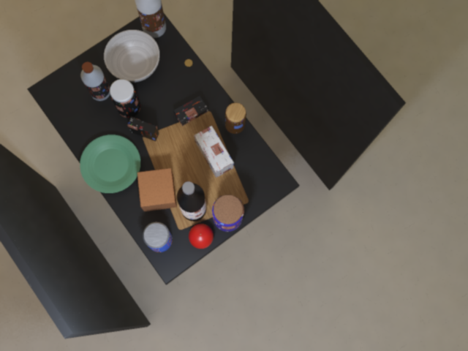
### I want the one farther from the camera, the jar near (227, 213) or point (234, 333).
point (234, 333)

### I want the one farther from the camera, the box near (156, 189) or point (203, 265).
point (203, 265)

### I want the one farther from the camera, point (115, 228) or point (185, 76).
point (115, 228)

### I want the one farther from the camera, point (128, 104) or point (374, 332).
point (374, 332)

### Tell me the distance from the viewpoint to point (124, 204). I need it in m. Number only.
1.76

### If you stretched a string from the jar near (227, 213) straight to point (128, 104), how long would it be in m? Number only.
0.44

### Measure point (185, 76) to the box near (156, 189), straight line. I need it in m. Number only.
0.40

